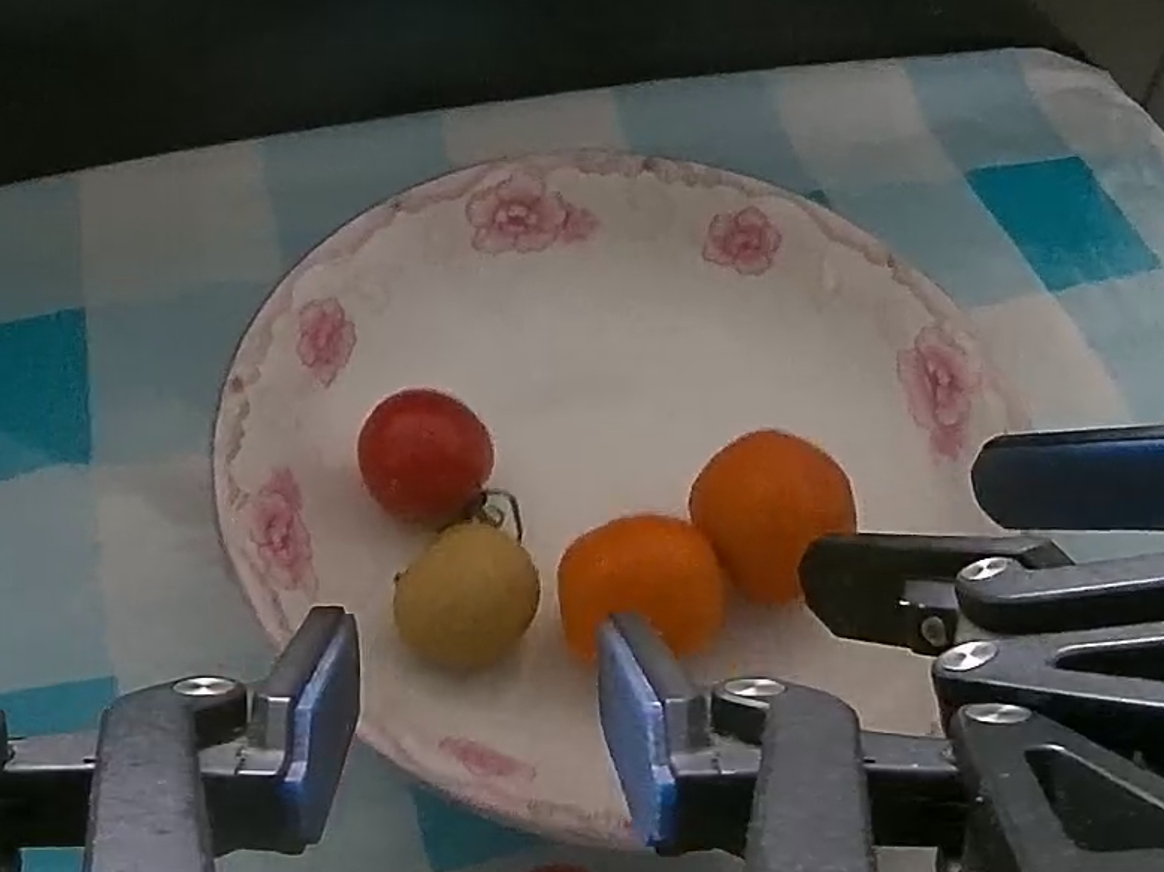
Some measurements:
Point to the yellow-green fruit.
(468, 593)
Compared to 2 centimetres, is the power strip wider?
This image doesn't seem to have a power strip in it.
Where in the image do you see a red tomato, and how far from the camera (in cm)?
(426, 451), 23.1 centimetres
